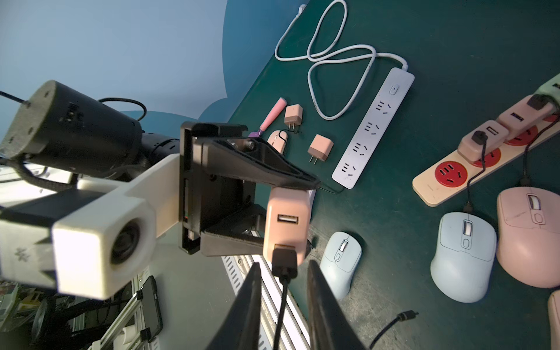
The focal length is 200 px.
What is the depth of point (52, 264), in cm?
7.8
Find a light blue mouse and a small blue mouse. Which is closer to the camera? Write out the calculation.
Light blue mouse: pixel (464, 257), depth ≈ 25.7 cm
Small blue mouse: pixel (341, 260), depth ≈ 34.3 cm
Depths: 25.7 < 34.3
Closer: light blue mouse
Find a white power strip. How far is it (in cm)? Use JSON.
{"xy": [375, 127], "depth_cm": 37.0}
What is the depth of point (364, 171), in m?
0.391
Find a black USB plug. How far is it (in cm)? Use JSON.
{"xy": [284, 257], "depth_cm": 10.5}
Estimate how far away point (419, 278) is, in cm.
30.4
